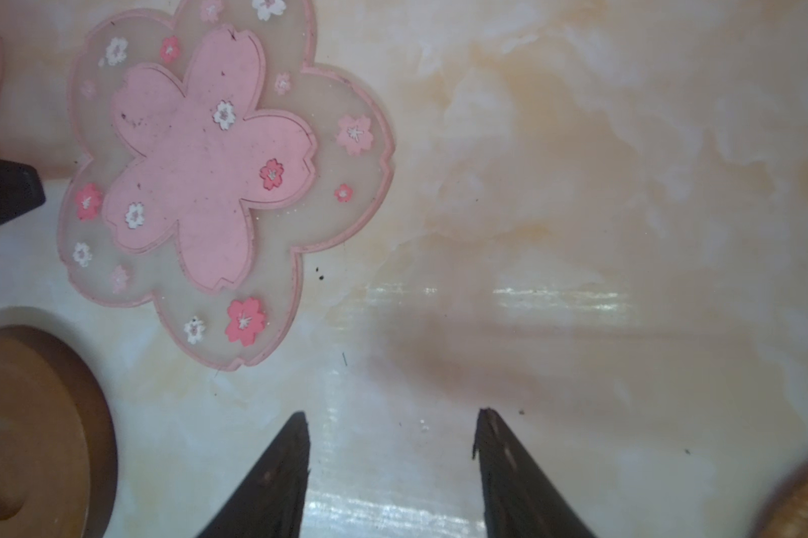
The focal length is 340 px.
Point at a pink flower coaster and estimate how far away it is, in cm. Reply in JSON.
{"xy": [227, 138], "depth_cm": 14.0}
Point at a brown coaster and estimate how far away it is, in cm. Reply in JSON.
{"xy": [9, 438], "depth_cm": 14.5}
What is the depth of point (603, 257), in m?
0.110
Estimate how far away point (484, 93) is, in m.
0.120
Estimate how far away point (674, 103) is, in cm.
10.8
